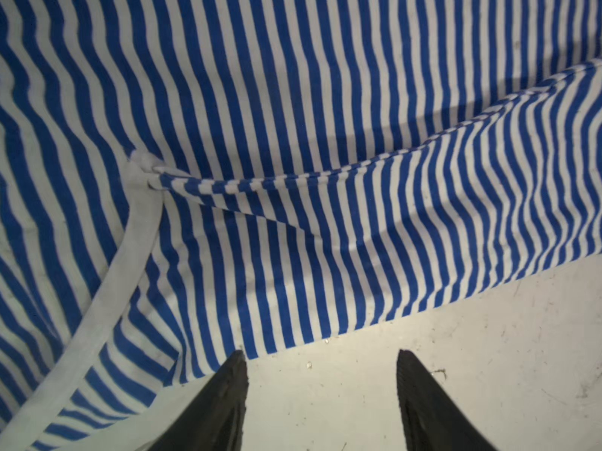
### Quick one: lateral offset from the jaws to the white armhole binding at 127,273?
a. 97 mm right
b. 97 mm left
b. 97 mm left

### Estimate how much forward motion is left before the fingertips draw even with the white armhole binding at 127,273.
a. 37 mm
b. 77 mm
a. 37 mm

